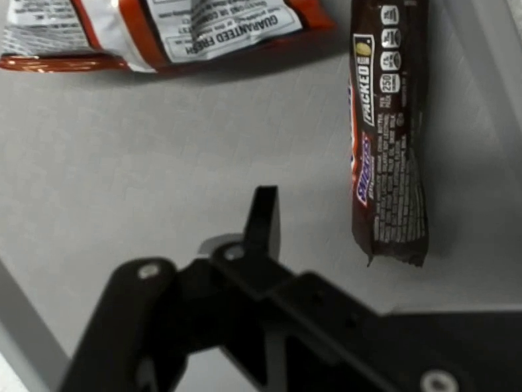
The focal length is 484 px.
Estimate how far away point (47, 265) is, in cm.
26.5
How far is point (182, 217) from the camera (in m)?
0.248
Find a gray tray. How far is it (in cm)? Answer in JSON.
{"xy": [122, 180], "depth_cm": 24.5}
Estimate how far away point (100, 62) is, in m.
0.190
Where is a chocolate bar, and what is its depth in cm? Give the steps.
Pixel: (390, 127)
Edge pixels: (350, 103), (427, 103)
Span in pixels = 427 - 350 = 77 px
True span ≈ 3.2 cm
Distance = focal length · true span / span in pixels = 484 · 3.2 / 77 = 20.1 cm
